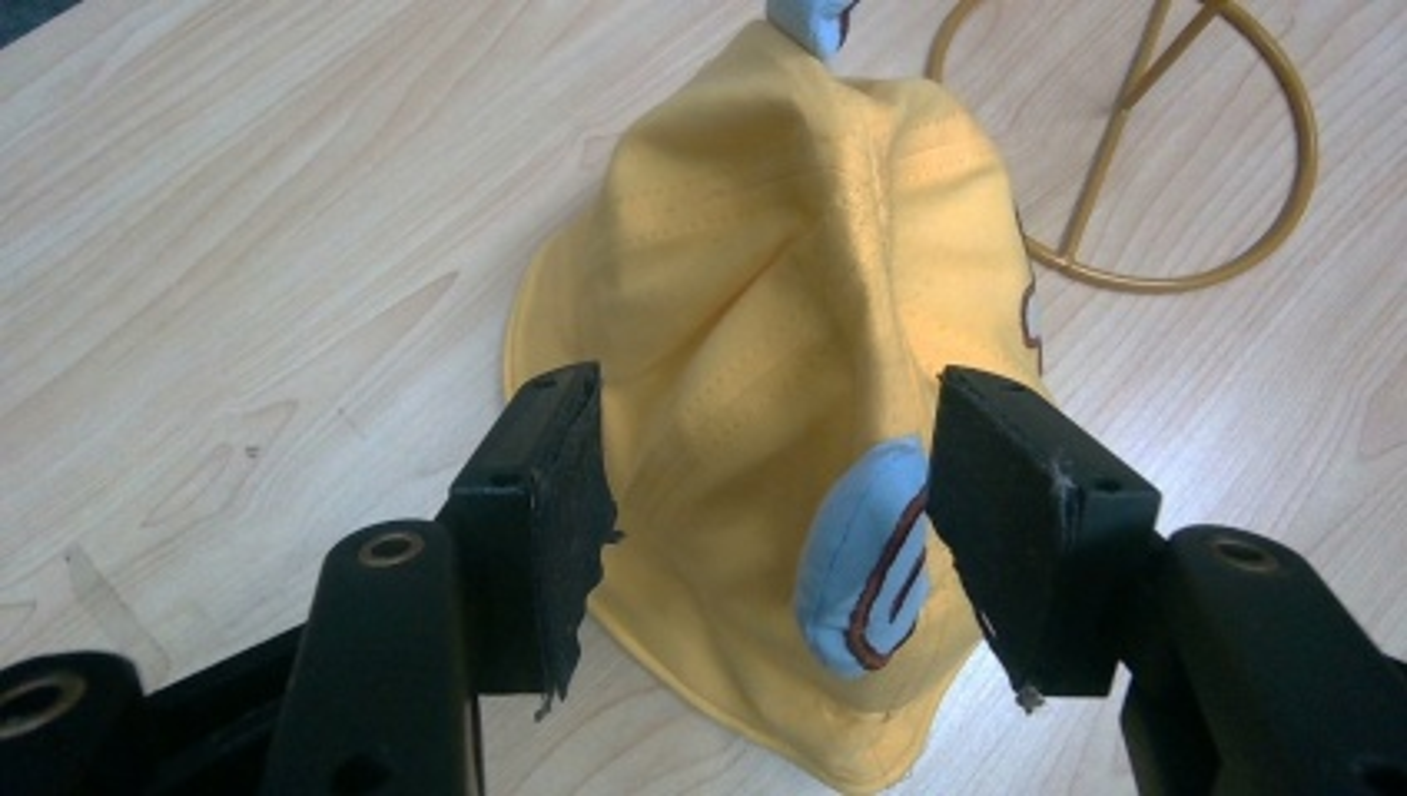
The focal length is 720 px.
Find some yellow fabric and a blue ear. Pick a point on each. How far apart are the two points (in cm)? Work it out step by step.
Yellow fabric: at (788, 266), depth ~ 15.7 cm
Blue ear: at (861, 578), depth ~ 12.0 cm
Gap in the image plane ~ 5.9 cm
Depth gap = 15.7 - 12.0 = 3.7 cm
Total distance = sqrt(gap in the image plane**2 + depth gap**2) = sqrt(5.9**2 + 3.7**2) = 7.0 cm
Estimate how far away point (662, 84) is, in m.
0.293
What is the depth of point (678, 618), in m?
0.224
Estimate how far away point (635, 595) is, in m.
0.228
